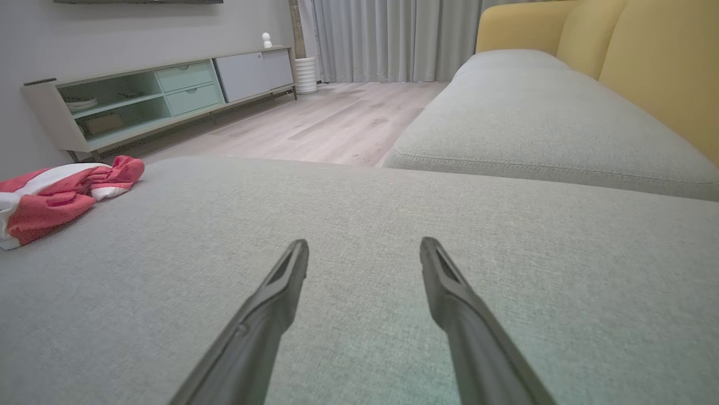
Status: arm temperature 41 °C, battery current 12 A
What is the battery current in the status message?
The battery current is 12 A.
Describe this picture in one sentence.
A gripper points across a grey sofa with a crumpled red and white cloth on its left side, in a living room with a wooden floor, a low cabinet and grey curtains.
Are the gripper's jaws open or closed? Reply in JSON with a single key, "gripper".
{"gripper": "open"}
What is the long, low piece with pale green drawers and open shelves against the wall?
It is a low cabinet, like a TV stand.
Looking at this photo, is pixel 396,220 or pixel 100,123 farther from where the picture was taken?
pixel 100,123
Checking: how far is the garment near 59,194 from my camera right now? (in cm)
32.6
